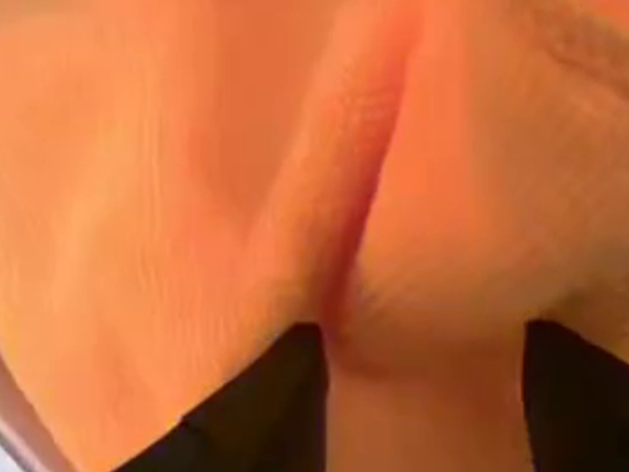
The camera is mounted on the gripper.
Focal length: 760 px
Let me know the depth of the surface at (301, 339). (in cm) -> Approx. 9.9 centimetres.
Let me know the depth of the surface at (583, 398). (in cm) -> Approx. 8.4 centimetres.
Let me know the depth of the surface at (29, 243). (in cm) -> Approx. 12.8 centimetres.
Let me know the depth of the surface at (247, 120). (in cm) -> Approx. 11.9 centimetres.
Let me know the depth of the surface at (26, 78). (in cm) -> Approx. 12.9 centimetres.
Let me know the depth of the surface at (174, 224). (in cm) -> Approx. 11.9 centimetres.
